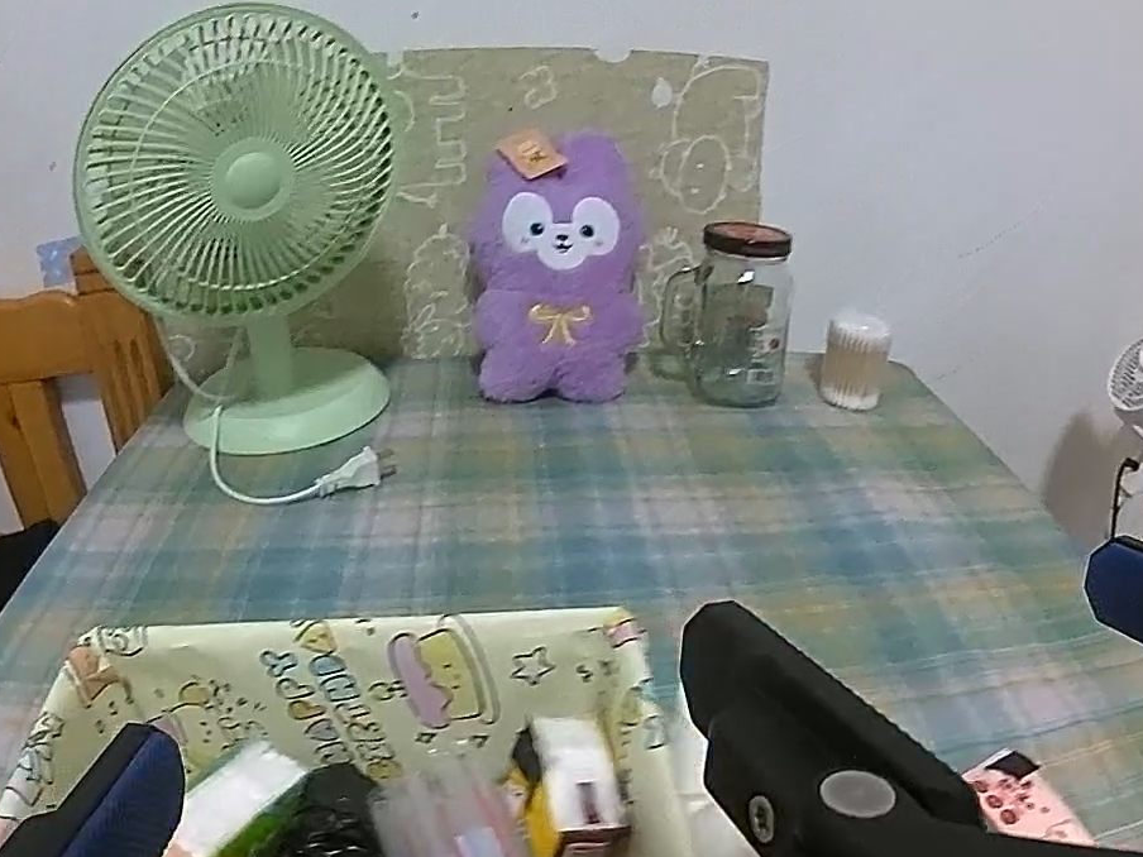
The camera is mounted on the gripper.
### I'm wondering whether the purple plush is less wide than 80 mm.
No

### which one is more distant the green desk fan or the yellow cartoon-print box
The green desk fan

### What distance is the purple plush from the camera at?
584 mm

